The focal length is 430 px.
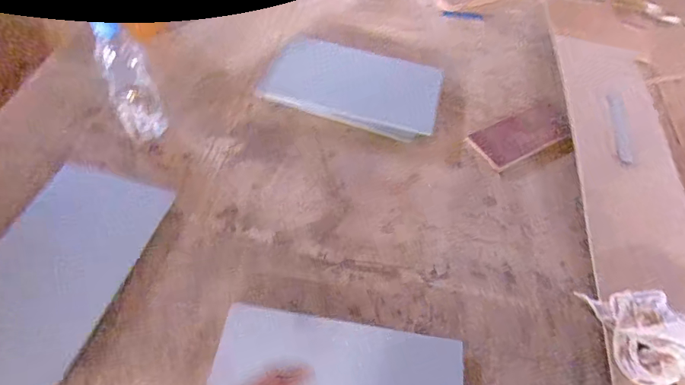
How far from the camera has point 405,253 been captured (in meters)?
0.661

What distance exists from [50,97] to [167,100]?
0.692 feet

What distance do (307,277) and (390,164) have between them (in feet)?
0.829

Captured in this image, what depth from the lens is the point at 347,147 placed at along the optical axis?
0.771 meters

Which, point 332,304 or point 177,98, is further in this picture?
point 177,98

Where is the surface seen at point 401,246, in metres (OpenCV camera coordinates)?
(0.091, 0.084, 0.667)

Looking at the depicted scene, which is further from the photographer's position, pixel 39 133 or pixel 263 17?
pixel 263 17

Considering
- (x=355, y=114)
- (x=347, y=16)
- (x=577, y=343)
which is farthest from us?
(x=347, y=16)

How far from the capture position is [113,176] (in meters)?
0.688

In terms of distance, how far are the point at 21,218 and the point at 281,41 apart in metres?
0.586

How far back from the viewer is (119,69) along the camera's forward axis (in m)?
0.633

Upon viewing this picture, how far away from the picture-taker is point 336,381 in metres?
0.546

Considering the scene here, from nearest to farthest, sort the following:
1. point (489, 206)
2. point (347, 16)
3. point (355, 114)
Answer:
point (489, 206) → point (355, 114) → point (347, 16)

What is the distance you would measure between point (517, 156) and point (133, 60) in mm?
647

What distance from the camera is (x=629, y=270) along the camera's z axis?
0.790m

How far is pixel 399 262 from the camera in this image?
25.64 inches

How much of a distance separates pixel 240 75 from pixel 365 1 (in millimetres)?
374

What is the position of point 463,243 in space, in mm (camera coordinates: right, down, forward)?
(191, 80, 678)

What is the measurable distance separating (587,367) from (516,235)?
206mm

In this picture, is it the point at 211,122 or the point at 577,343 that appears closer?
the point at 577,343

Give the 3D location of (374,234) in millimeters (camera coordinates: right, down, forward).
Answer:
(51, 66, 678)

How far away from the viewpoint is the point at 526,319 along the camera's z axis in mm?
618

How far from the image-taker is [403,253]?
66.1cm
